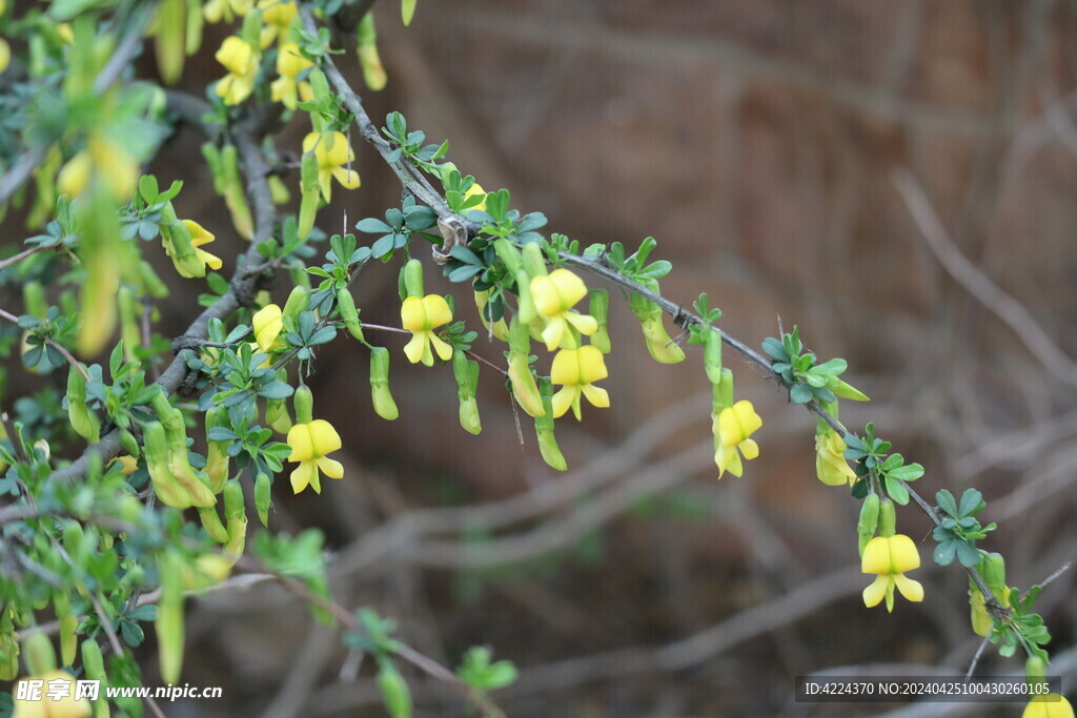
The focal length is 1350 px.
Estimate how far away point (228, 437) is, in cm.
34.3
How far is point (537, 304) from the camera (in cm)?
30.7
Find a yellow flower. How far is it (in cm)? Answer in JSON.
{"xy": [560, 306], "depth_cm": 31.2}
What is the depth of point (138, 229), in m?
0.36
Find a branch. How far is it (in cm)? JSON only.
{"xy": [595, 268], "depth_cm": 33.1}
